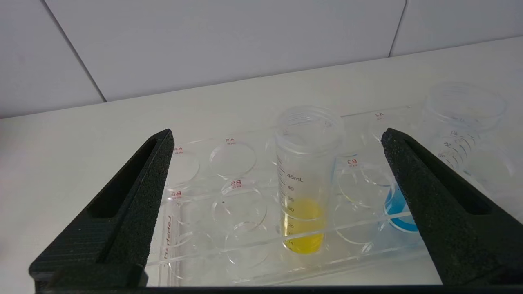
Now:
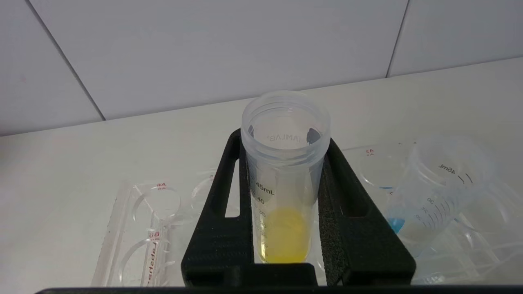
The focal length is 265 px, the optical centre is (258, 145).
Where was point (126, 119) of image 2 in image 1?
[129, 100]
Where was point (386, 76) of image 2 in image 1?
[389, 55]
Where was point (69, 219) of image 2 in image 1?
[79, 197]
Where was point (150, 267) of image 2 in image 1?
[167, 239]
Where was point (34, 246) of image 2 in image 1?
[45, 224]
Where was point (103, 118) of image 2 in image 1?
[105, 100]
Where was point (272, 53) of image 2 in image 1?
[278, 31]
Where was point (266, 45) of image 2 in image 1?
[272, 23]
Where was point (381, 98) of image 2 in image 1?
[384, 77]
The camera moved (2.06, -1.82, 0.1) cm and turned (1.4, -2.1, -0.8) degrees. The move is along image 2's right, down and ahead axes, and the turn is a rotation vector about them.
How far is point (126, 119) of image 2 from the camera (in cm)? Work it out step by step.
Match in image 1: (129, 100)
Lens distortion: small
With the camera's turn undone = (129, 100) rotated by (-1.4, 2.1, 0.8) degrees = (142, 106)
Shift in x = 142 − 126 = 16 px
Pixels from centre = 142 − 258 = -116 px
Depth = (focal length × move right − pixels from centre × move ahead) / shift = (265 × 2.06 − (-116) × 0.1) / 16 = (545.9 − (-11.6)) / 16 = 557.5 / 16 = 34.8 cm
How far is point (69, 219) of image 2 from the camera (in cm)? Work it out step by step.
Match in image 1: (79, 197)
Lens distortion: small
With the camera's turn undone = (79, 197) rotated by (-1.4, 2.1, 0.8) degrees = (91, 200)
Shift in x = 91 − 69 = 22 px
Pixels from centre = 91 − 258 = -167 px
Depth = (focal length × move right − pixels from centre × move ahead) / shift = (265 × 2.06 − (-167) × 0.1) / 22 = (545.9 − (-16.7)) / 22 = 562.6 / 22 = 25.6 cm
